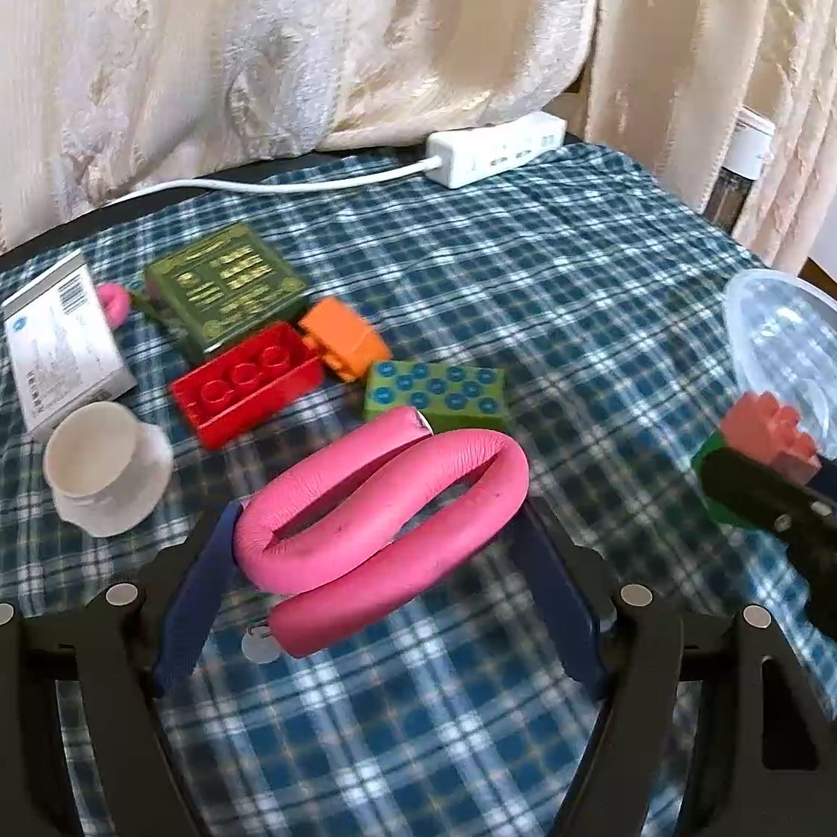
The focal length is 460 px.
A crop window starts centred on the image; to move it farther from the white carton seen at [68, 345], should it slide left or right? Answer: Right
When pixel columns are numbered from the left, which object has the smaller column index, the power strip seen at [495, 152] or the white cup seen at [105, 464]? Answer: The white cup
Were the power strip seen at [495, 152] swapped with the white cup seen at [105, 464], would the power strip seen at [495, 152] move toward the left side of the frame? Answer: Yes
If you cut the photo in half but wanted to keep the part of the white carton seen at [68, 345], which half would you keep, right or left? Answer: Left
If you scatter-plot the objects' pixel coordinates on matplotlib's default y-up axes without inverting them, which of the white cup seen at [105, 464] or the power strip seen at [495, 152] is plotted lower? Answer: The power strip
